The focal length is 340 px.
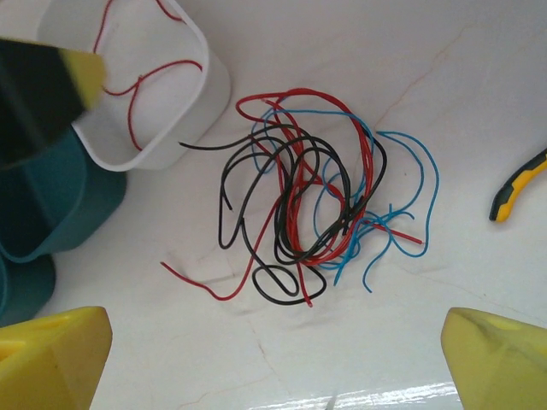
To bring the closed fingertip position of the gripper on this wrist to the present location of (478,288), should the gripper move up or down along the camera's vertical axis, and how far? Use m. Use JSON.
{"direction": "down", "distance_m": 0.030}

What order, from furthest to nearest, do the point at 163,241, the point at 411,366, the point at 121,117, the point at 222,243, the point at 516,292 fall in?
the point at 121,117 > the point at 163,241 > the point at 222,243 > the point at 411,366 > the point at 516,292

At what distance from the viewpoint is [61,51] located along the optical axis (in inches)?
7.10

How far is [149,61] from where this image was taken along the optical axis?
1.287 feet

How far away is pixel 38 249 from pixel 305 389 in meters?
0.306

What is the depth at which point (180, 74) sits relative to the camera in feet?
1.225

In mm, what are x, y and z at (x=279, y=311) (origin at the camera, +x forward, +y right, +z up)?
(313, 7, -99)

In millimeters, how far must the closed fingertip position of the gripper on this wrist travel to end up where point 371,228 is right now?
209

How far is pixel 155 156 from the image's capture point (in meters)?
0.326

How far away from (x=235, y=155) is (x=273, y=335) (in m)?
0.172

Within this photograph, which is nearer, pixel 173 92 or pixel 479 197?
pixel 479 197

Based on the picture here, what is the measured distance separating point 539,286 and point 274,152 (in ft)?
0.747

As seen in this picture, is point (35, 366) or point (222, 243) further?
point (222, 243)

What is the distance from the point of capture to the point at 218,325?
337 millimetres

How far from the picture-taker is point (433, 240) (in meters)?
0.267

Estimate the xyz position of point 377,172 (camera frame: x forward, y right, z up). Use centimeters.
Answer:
(28.7, 9.0, 2.8)

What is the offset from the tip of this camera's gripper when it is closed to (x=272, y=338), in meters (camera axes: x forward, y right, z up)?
(0.219, -0.001, -0.091)

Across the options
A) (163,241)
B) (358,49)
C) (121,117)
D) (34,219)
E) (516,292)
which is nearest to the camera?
(516,292)

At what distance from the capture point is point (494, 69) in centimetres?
25.8

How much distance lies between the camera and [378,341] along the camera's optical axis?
277mm

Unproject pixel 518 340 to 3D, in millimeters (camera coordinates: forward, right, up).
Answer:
(72, 53, -29)

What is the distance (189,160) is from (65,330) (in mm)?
300

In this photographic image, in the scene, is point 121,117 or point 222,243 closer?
point 222,243

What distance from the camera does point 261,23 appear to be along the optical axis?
34.2 cm

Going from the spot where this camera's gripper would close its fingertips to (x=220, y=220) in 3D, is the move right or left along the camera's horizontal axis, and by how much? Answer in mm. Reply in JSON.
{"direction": "left", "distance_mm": 53}

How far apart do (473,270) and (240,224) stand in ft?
0.661
